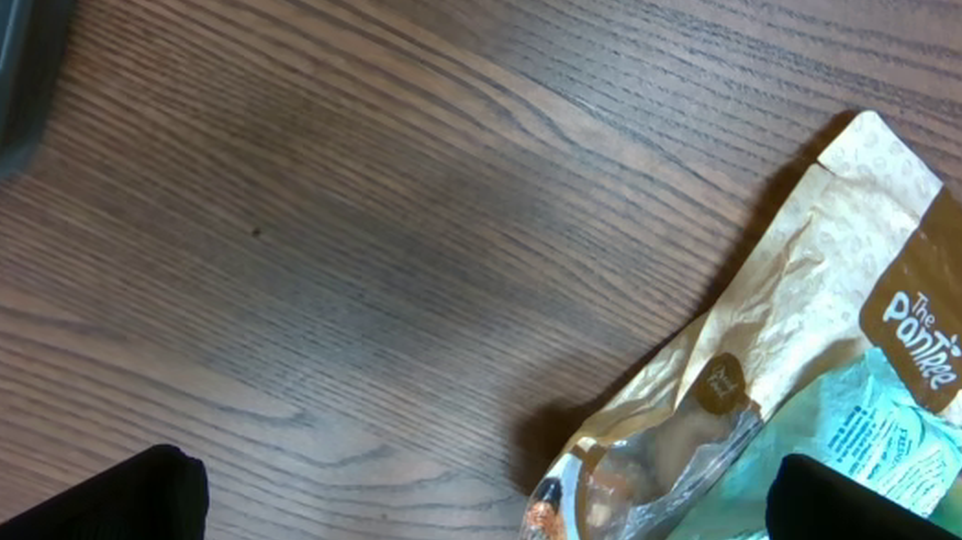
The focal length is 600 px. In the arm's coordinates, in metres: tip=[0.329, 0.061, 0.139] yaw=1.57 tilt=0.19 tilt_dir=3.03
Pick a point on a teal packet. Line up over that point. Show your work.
Teal packet: pixel (852, 423)
Going straight down, the gripper lands at: (470, 258)
Gap right in the picture ≈ 0.128 m
Gap up in the picture ≈ -0.043 m
Picture right, in the arm's axes = (cos(yaw), sin(yaw)) = (cos(1.57), sin(1.57)) = (0.001, 1.000)
Picture up, in the arm's axes = (-sin(yaw), cos(yaw)) = (-1.000, 0.001)
Move = gap right * picture right + gap up * picture up = 0.128 * (0.001, 1.000) + (-0.043) * (-1.000, 0.001) = (0.043, 0.128) m
Target = tip + move = (0.329, 0.061) + (0.043, 0.128) = (0.372, 0.189) m
Length of the move = sqrt(0.043^2 + 0.128^2) = 0.135 m
Lined up before moving (within 0.02 m)? 0.135 >= 0.02, so no
